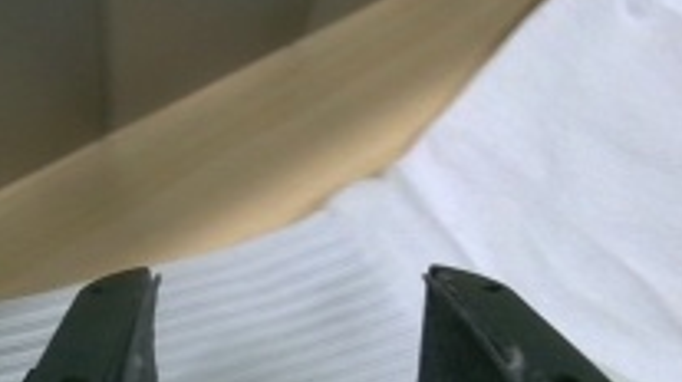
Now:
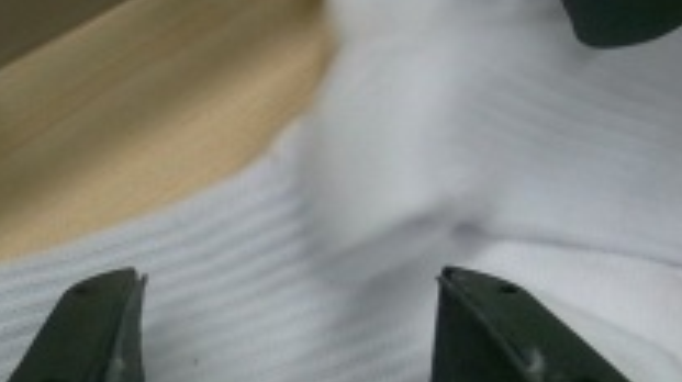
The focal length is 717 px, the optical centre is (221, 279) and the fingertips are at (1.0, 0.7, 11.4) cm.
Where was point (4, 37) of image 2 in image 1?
[129, 104]
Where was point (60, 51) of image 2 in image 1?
[172, 116]
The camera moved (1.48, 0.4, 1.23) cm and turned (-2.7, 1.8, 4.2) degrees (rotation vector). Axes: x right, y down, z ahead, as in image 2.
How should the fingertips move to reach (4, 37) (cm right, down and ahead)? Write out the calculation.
Match in image 1: (129, 104)
Lens distortion: small
Corrected for the turn = (129, 104) rotated by (2.7, -1.8, -4.2) degrees = (91, 75)
Shift in x = 91 - 4 = 87 px
Pixels from centre = 91 - 221 = -130 px
Depth = (focal length · move right - pixels from centre · move ahead) / shift = (717 · 1.48 - (-130) · 1.23) / 87 = (1061.16 - (-159.9)) / 87 = 1221.06 / 87 = 14.0 cm
Right of the camera = (x - centre x) · depth / focal length = (4 - 221) · 14.0 / 717 = -4.2 cm
Down from the camera = (y - centre y) · depth / focal length = (37 - 279) · 14.0 / 717 = -4.7 cm
Offset = (right, down, depth) - fingertips = (-4.2, -4.7, 14.0) - (1.0, 0.7, 11.4) = (-5.2, -5.4, 2.6) cm
Between the fingers? no
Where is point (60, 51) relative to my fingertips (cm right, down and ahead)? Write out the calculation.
Match in image 1: (172, 116)
Lens distortion: small
Corrected for the turn = (172, 116) rotated by (2.7, -1.8, -4.2) degrees = (135, 84)
Shift in x = 135 - 60 = 75 px
Pixels from centre = 135 - 221 = -86 px
Depth = (focal length · move right - pixels from centre · move ahead) / shift = (717 · 1.48 - (-86) · 1.23) / 75 = (1061.16 - (-105.78)) / 75 = 1166.94 / 75 = 15.6 cm
Right of the camera = (x - centre x) · depth / focal length = (60 - 221) · 15.6 / 717 = -3.5 cm
Down from the camera = (y - centre y) · depth / focal length = (51 - 279) · 15.6 / 717 = -5.0 cm
Offset = (right, down, depth) - fingertips = (-3.5, -5.0, 15.6) - (1.0, 0.7, 11.4) = (-4.5, -5.7, 4.2) cm
Between the fingers? no
